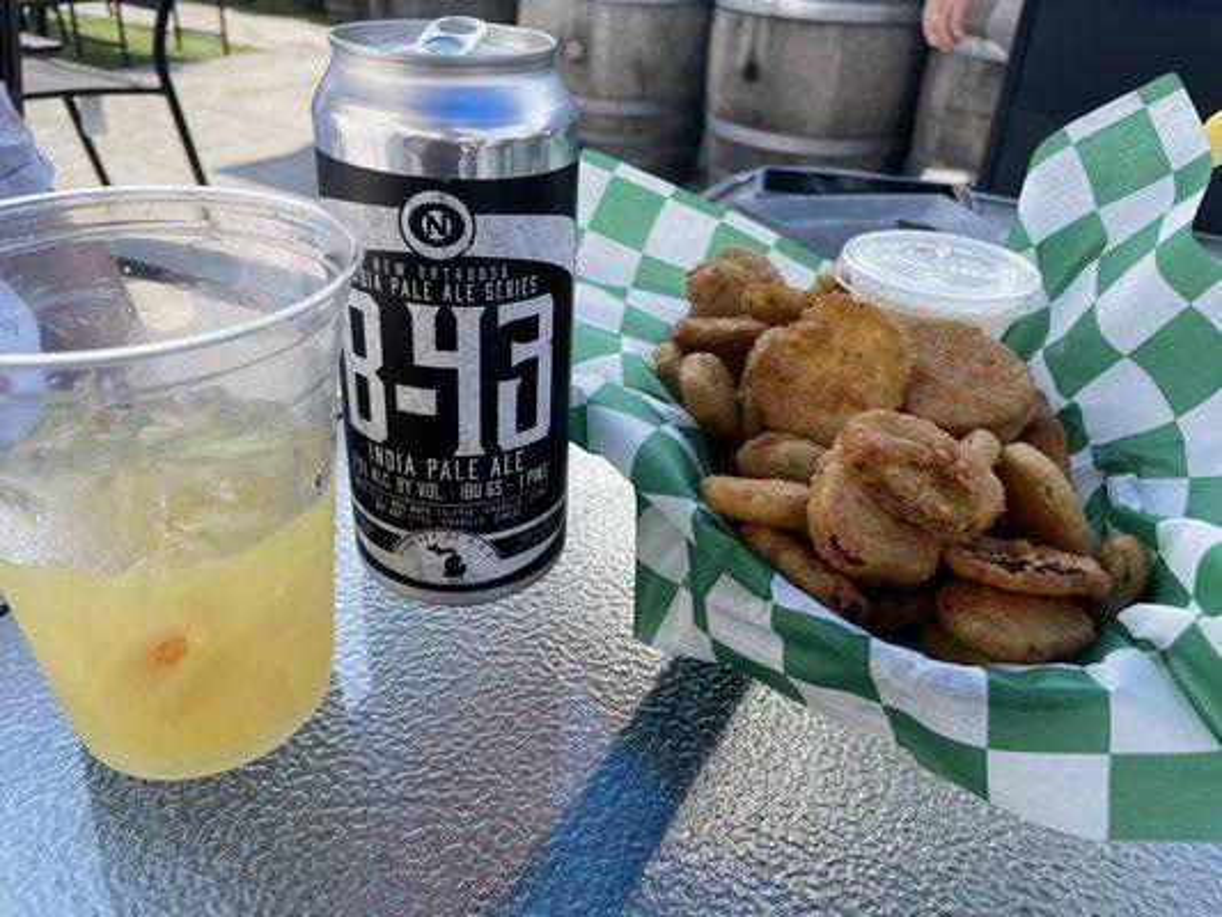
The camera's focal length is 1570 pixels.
<question>The aluminum can @ (455, 296) width (millimetres)?</question>
<answer>55</answer>
<question>Find which of the plastic cup @ (941, 278) and the fried pickle @ (828, 367) lies farther from the camera.</question>
<answer>plastic cup</answer>
<question>How far would I have to move to get from the plastic cup @ (941, 278) to the aluminum can @ (455, 296) in a straight line (millimetres)?</question>
<answer>222</answer>
